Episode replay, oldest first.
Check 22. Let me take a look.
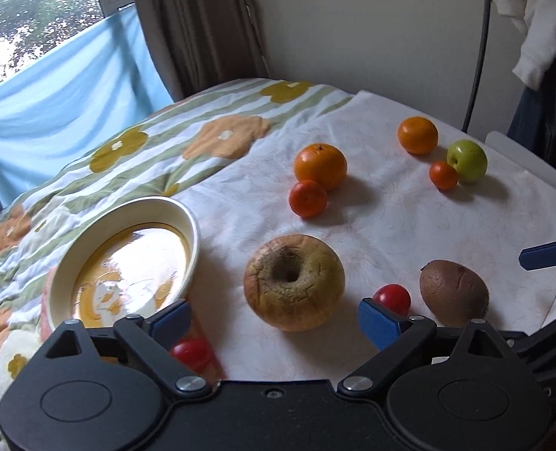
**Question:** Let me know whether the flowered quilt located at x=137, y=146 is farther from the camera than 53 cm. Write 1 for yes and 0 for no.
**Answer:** 1

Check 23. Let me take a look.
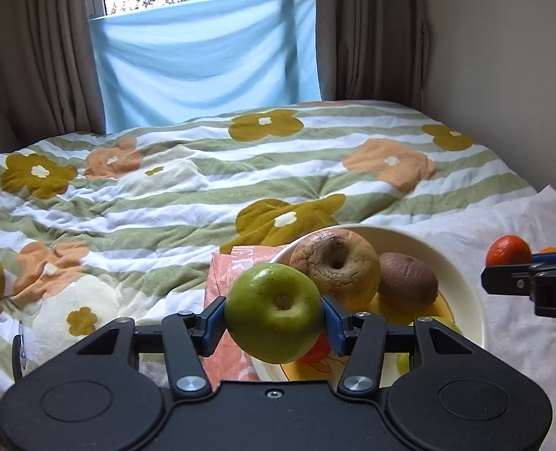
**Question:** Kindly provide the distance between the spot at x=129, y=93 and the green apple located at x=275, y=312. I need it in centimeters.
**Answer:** approximately 147.7 cm

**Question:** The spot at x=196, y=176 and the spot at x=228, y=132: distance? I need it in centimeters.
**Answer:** approximately 26.4 cm

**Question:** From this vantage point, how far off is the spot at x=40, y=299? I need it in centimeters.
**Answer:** approximately 46.3 cm

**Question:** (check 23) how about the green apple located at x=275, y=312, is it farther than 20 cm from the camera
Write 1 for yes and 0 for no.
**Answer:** 0

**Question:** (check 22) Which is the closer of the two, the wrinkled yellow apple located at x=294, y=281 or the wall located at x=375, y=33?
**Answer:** the wrinkled yellow apple

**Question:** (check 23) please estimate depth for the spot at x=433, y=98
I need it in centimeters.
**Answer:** approximately 119.8 cm

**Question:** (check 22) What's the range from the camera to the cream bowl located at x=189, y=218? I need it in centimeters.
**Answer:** approximately 27.5 cm

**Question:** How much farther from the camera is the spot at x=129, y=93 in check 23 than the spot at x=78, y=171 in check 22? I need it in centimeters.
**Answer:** 29.2 cm

